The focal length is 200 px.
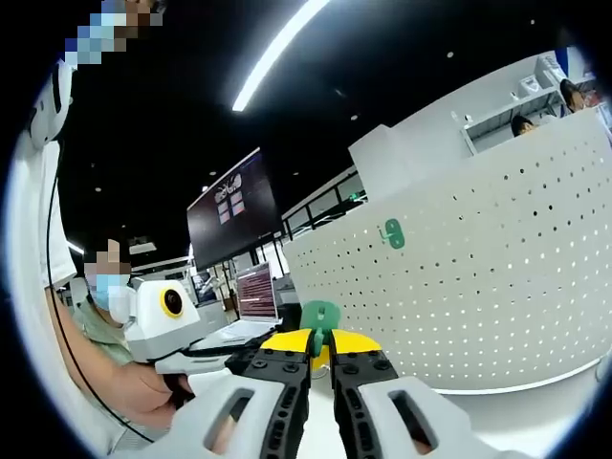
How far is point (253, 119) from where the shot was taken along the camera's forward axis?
2073 millimetres

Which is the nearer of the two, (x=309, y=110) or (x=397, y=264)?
(x=397, y=264)

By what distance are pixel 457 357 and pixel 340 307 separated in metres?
0.25

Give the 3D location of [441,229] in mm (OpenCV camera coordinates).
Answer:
(162, -7, 231)

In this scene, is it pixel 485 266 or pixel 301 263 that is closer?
pixel 485 266

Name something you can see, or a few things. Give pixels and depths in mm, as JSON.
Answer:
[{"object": "hook assembly", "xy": [319, 317], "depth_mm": 119}]

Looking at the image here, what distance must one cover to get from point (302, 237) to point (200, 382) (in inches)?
15.04

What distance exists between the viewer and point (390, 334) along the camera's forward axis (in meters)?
0.31

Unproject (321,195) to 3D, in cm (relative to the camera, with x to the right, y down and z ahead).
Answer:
(9.5, -91.2, 460.2)

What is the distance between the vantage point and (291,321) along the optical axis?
2352 millimetres

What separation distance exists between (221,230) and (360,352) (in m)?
0.83

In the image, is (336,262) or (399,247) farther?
(336,262)

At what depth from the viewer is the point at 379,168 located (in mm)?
2766

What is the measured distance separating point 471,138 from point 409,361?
2462mm

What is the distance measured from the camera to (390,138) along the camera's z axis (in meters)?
2.58

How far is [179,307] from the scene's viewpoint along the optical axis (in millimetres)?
138

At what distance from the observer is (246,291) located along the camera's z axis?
0.89 metres

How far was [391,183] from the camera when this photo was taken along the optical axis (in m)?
2.66
